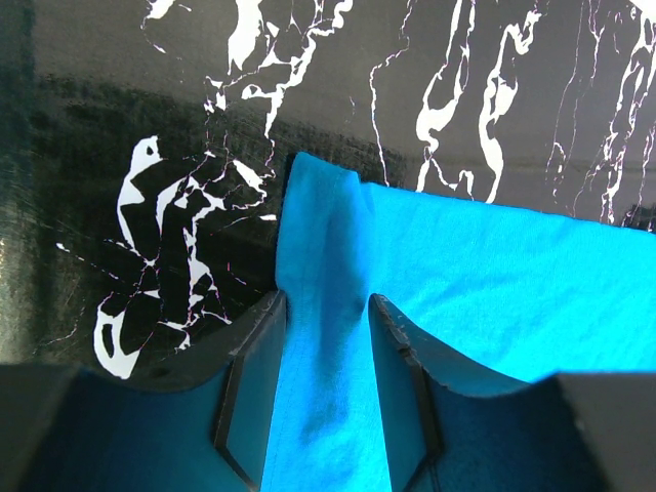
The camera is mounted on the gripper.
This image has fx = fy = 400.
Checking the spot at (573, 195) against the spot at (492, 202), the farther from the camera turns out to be the spot at (573, 195).
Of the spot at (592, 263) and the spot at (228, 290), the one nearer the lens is the spot at (228, 290).
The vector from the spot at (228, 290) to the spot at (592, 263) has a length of 253 mm.
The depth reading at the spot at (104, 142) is 112 mm.
